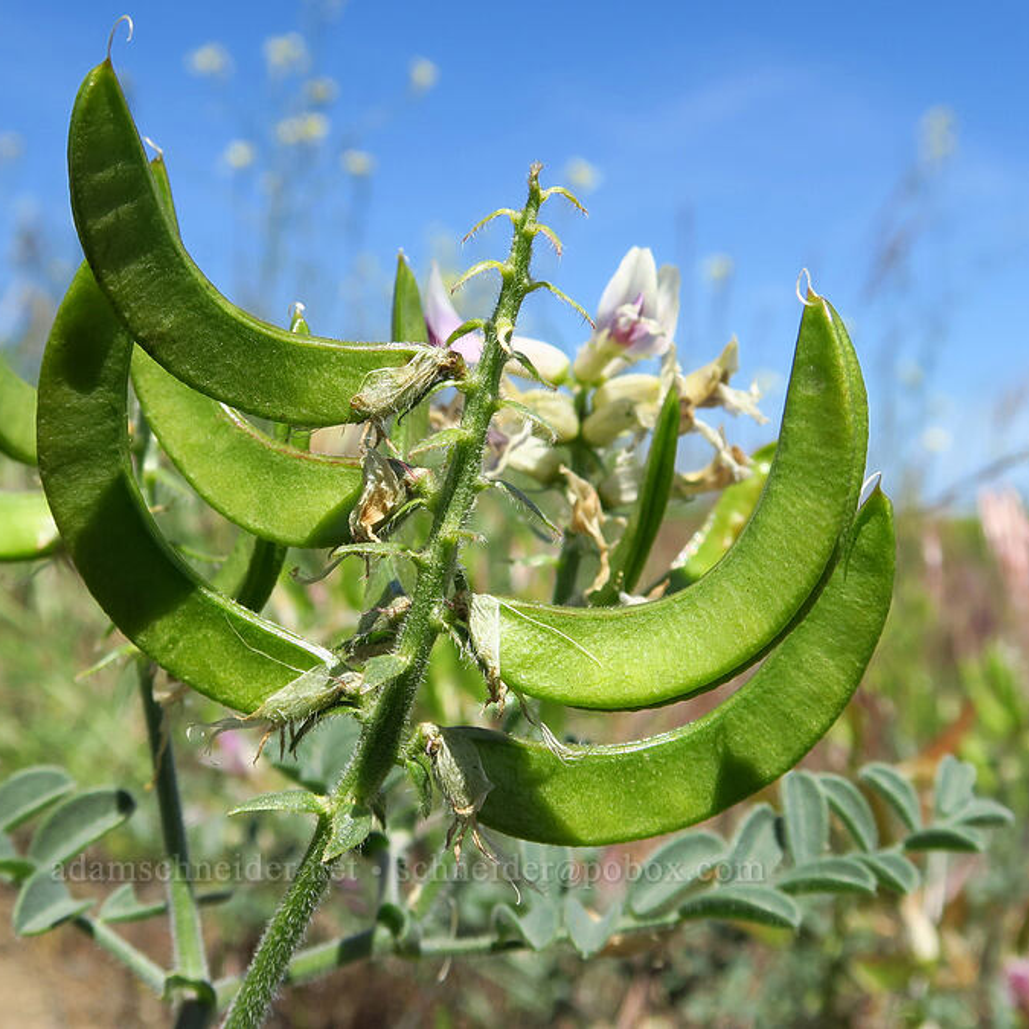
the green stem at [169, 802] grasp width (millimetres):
2
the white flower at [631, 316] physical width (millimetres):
6
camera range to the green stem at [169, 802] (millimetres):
114
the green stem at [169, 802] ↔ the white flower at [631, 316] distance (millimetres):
49
